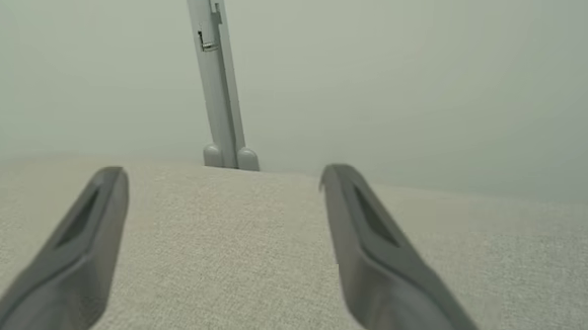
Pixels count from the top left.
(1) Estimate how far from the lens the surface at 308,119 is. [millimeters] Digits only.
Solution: 799
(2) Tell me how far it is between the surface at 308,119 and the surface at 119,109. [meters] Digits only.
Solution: 0.393
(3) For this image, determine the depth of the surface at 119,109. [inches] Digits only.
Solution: 37.1
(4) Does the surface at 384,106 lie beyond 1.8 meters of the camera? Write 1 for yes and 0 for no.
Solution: 0
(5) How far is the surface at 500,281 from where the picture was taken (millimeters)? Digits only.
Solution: 333
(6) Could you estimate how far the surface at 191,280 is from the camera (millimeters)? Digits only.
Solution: 351
